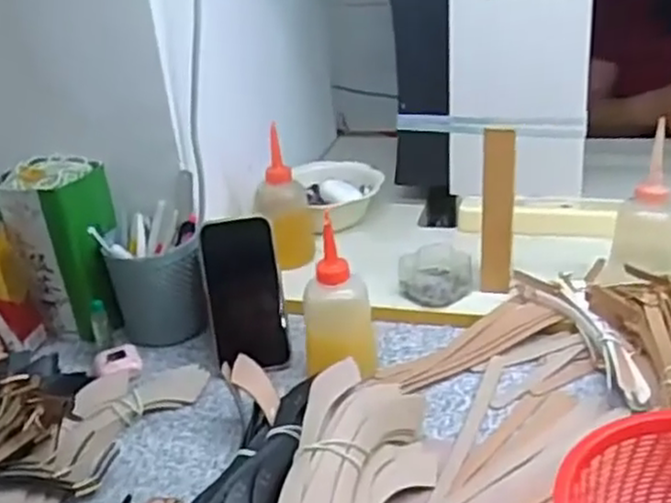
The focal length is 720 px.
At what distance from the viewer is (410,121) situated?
909mm

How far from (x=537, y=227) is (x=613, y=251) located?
92 mm

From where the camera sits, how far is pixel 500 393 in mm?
628

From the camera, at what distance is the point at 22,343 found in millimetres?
727

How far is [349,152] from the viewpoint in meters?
1.310

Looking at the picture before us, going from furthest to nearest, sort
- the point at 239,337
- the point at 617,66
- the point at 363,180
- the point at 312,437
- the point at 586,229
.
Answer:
the point at 617,66 → the point at 363,180 → the point at 586,229 → the point at 239,337 → the point at 312,437

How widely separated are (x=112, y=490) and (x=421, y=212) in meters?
0.536

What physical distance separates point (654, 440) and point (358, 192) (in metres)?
0.511

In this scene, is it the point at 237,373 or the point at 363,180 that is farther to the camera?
the point at 363,180

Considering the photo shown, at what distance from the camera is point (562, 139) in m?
0.871

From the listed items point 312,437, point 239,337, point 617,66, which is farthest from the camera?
point 617,66

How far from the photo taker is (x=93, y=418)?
623mm

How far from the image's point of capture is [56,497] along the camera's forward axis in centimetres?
55.5

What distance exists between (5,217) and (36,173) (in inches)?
2.10

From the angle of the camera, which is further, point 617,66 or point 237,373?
point 617,66

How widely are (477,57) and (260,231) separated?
365 millimetres

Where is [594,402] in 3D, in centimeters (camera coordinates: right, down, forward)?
(21.7, 12.7, 61.1)

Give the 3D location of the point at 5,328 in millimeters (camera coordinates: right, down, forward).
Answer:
(-324, 75, 705)

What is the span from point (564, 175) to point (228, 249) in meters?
0.438

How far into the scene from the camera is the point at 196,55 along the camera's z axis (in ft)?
2.300

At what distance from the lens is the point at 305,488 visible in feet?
1.604

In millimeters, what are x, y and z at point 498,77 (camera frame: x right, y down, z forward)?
(195, -208, 869)

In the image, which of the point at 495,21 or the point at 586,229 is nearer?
the point at 586,229
